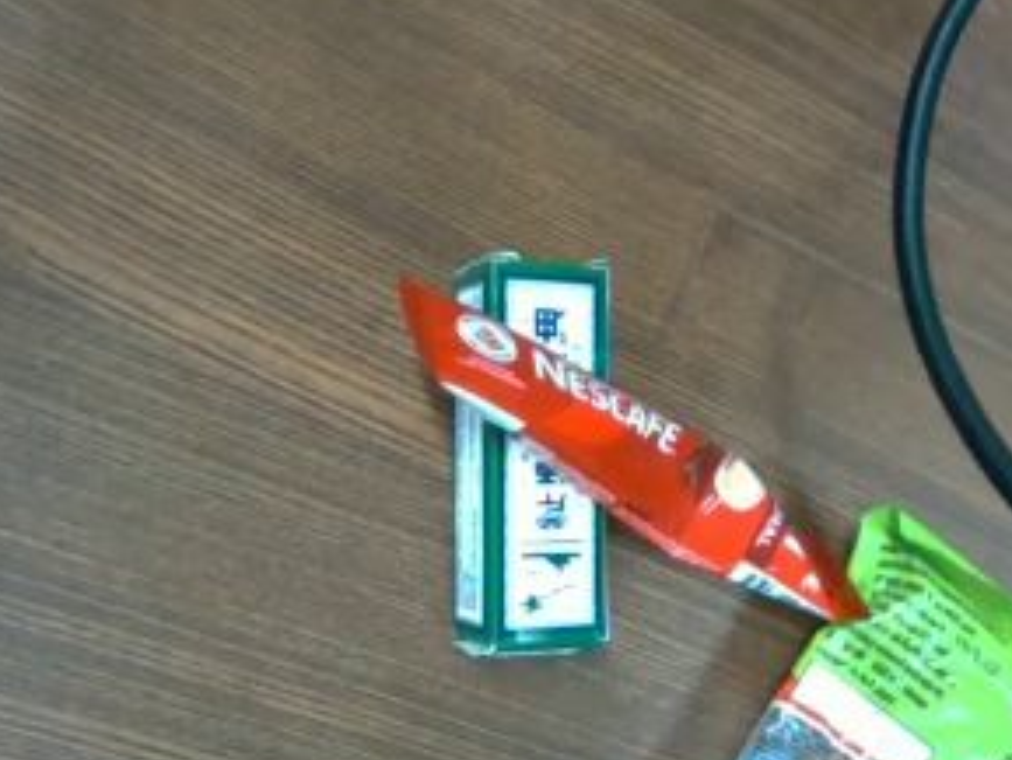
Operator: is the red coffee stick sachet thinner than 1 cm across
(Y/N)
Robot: N
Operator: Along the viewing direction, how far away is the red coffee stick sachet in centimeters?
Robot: 28.3 cm
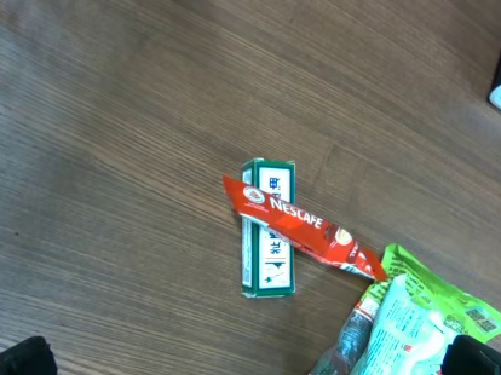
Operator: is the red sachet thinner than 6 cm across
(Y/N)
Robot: Y
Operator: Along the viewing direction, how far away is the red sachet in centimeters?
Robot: 28.2 cm
